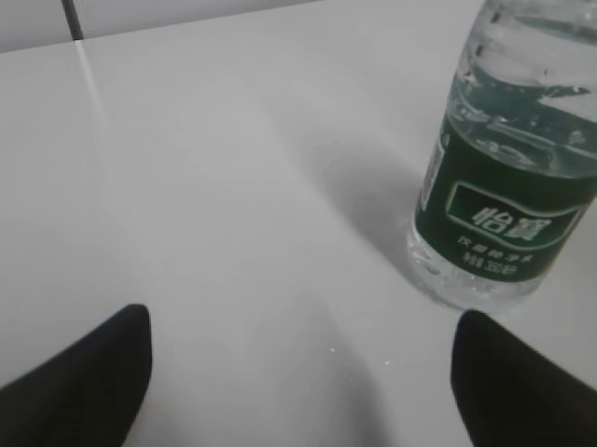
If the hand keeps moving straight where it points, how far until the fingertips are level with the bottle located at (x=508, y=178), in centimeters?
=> 3.0
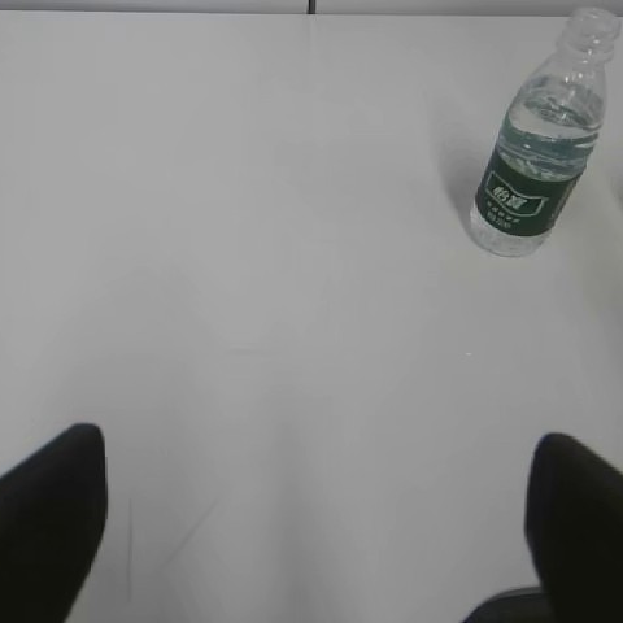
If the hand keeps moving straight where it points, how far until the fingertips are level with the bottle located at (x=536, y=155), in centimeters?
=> 26.7
